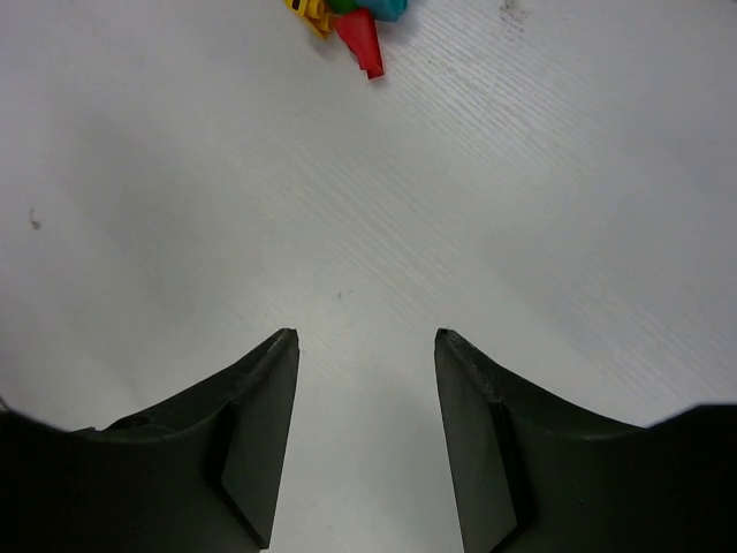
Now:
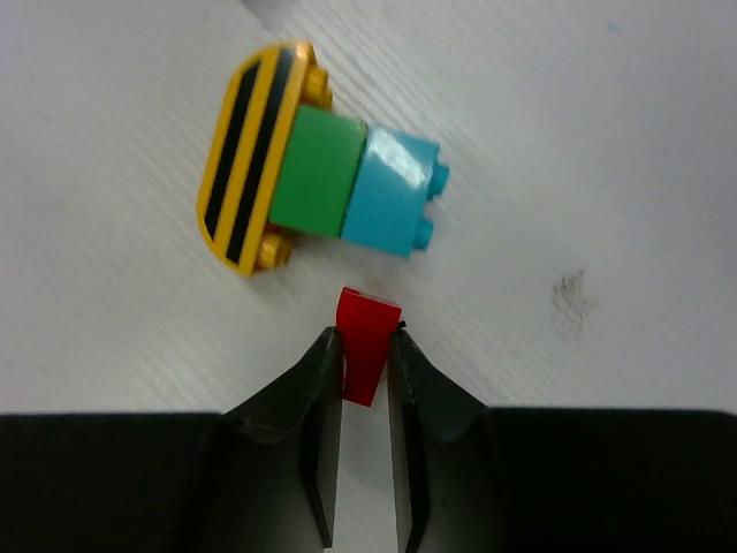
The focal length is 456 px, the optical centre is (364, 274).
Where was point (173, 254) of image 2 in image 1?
[281, 46]
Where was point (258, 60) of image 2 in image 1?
out of view
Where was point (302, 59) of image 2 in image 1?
out of view
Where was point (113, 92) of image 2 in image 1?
out of view
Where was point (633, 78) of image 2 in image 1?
out of view
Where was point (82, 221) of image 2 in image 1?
[236, 41]
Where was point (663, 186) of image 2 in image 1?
out of view
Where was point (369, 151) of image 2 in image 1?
out of view
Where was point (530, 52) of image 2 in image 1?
out of view
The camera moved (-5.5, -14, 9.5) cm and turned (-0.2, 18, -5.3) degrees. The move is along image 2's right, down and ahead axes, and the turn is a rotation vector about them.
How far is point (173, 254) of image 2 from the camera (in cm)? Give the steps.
In image 1: (281, 46)
Lens distortion: small
With the camera's turn undone = (281, 46) rotated by (0.2, -18, 5.3) degrees = (144, 4)
Shift in y = 4 - 254 = -250 px
Pixels from centre = 4 - 274 = -270 px
Depth = (focal length * move down - pixels from centre * move ahead) / shift = (456 * (-14) - (-270) * 9.5) / (-250) = (-6384 - (-2565)) / (-250) = -3819 / (-250) = 15.3 cm
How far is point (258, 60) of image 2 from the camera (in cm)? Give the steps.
In image 1: out of view, so can't triangulate
Estimated depth: about 11.6 cm
